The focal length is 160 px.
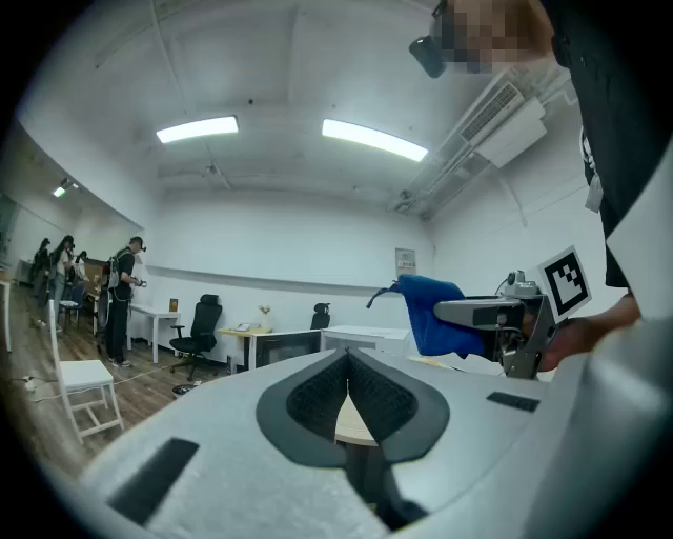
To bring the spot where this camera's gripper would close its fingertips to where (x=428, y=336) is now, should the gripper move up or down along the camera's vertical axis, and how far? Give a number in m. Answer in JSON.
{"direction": "down", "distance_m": 0.027}

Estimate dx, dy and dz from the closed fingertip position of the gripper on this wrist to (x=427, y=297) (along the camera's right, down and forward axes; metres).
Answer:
(0.096, -0.019, 0.067)

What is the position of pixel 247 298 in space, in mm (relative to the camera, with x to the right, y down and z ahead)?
(-1486, 467, 2296)

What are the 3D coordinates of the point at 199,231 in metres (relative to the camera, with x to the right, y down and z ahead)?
(-2.525, -0.679, 2.238)

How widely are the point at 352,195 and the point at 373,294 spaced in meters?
1.847

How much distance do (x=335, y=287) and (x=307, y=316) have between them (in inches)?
25.52

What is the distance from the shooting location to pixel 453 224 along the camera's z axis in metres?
2.444

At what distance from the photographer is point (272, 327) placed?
2291mm

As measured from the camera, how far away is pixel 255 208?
252.0cm

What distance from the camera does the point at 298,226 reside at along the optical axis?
260.4 centimetres

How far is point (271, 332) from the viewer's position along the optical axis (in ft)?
7.464

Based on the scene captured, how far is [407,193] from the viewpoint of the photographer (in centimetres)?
229.0

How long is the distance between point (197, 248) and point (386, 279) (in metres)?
3.358

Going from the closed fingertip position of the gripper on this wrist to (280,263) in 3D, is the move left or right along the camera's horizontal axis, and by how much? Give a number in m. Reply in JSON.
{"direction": "left", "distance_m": 0.976}

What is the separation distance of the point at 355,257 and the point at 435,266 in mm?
1625

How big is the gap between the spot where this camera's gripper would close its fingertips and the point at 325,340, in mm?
759

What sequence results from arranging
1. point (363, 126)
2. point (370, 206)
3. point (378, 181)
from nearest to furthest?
point (363, 126), point (378, 181), point (370, 206)

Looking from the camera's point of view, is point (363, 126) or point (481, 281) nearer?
point (363, 126)

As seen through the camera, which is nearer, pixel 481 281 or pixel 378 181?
pixel 481 281

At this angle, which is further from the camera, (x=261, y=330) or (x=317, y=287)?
(x=317, y=287)

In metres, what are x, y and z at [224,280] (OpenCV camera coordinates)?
(-1.916, 0.188, 2.269)

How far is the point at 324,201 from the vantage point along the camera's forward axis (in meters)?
2.799

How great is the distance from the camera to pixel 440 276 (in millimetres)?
2715

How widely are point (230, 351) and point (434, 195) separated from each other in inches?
176.41

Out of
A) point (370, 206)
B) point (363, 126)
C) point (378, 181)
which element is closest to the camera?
point (363, 126)

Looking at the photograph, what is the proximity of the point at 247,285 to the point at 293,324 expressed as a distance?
97.4cm

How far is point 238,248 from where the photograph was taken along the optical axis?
7.666ft
